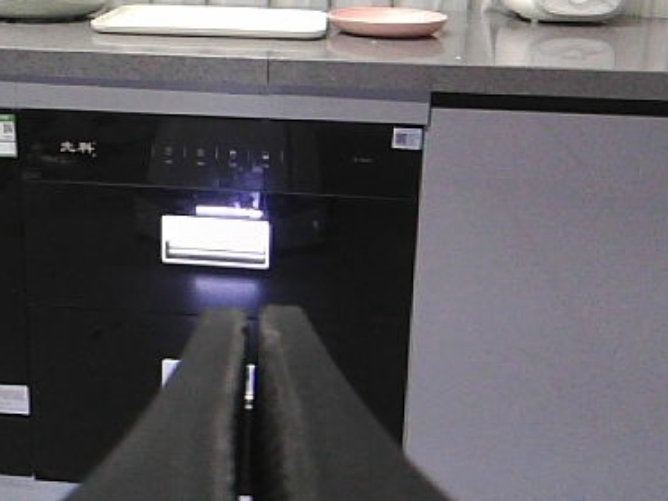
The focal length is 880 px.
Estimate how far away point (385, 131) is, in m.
1.251
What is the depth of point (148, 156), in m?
1.292
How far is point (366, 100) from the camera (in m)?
1.240
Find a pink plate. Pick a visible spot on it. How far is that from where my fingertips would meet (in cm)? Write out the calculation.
Where the fingertips would meet: at (252, 375), depth ≈ 12.0 cm
Pink plate: at (355, 20), depth ≈ 141.5 cm
Forward = object depth − fingertip depth = 141.5 − 12.0 = 129.5 cm
Right of the fingertips ≈ 16.6 cm
Down from the fingertips ≈ -24.6 cm
Straight-line distance = √(forward² + right² + down²) = √(129.5² + 16.6² + (-24.6)²) = 132.9 cm
